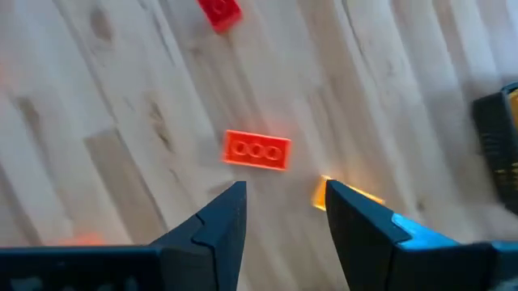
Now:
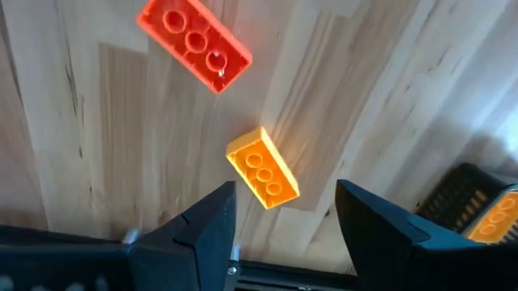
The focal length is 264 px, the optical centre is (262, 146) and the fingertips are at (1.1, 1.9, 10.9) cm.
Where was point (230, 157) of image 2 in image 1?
[318, 205]
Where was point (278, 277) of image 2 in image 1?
out of view
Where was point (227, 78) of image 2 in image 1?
[283, 157]
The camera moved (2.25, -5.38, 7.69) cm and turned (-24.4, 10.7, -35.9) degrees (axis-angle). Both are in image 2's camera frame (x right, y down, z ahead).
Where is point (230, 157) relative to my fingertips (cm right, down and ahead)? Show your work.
Same point in image 1: (318, 205)
Lens distortion: small
With the camera's turn undone = (318, 205) rotated by (24.4, -10.7, 35.9) degrees = (260, 104)
Disparity in y = 104 - 157 = -53 px
Pixels from centre = 104 - 146 = -42 px
Depth = (focal length · move down - pixels from centre · move ahead) / disparity = (264 · (-5.38) - (-42) · 7.69) / (-53) = (-1420.32 - (-322.98)) / (-53) = -1097.34 / (-53) = 20.7 cm
Right of the camera = (x - centre x) · depth / focal length = (230 - 262) · 20.7 / 264 = -2.5 cm
Down from the camera = (y - centre y) · depth / focal length = (157 - 146) · 20.7 / 264 = 0.9 cm
Offset = (right, down, depth) - fingertips = (-2.5, 0.9, 20.7) - (1.1, 1.9, 10.9) = (-3.6, -1.0, 9.8) cm
Is that point where the fingertips would close? no
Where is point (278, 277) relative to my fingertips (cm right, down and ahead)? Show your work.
Same point in image 1: out of view, so can't triangulate
Depth by eye ≈ 29.5 cm
Right of the camera ≈ 1.8 cm
Down from the camera ≈ 14.8 cm
Offset = (right, down, depth) - fingertips = (1.8, 14.8, 29.5) - (1.1, 1.9, 10.9) = (0.7, 12.9, 18.6) cm
Is that point where the fingertips would close? no
